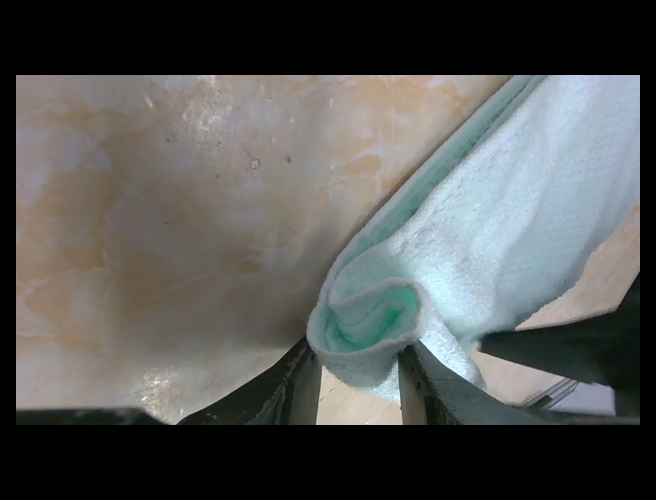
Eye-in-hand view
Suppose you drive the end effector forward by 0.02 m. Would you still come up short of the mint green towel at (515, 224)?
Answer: Yes.
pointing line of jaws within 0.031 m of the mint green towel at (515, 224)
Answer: No.
